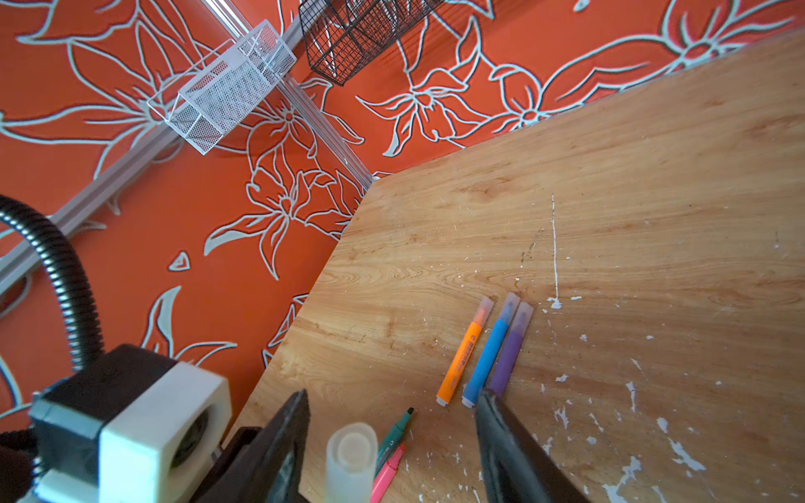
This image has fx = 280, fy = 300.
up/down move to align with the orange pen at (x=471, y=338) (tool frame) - Down: 0.17 meters.
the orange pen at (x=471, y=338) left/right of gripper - Right.
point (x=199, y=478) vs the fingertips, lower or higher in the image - Lower.
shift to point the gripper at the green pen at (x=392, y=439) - Right: 0.00 meters; down: 0.26 meters.
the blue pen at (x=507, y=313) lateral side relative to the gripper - Right.
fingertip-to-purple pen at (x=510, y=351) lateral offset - Right: 0.13 meters.
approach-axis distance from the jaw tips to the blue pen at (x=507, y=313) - 0.20 meters.
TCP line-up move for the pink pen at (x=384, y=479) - Left: 0.01 meters; down: 0.27 meters.
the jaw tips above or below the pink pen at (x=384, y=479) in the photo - Above.
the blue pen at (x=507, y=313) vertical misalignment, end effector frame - Down: 0.13 meters.
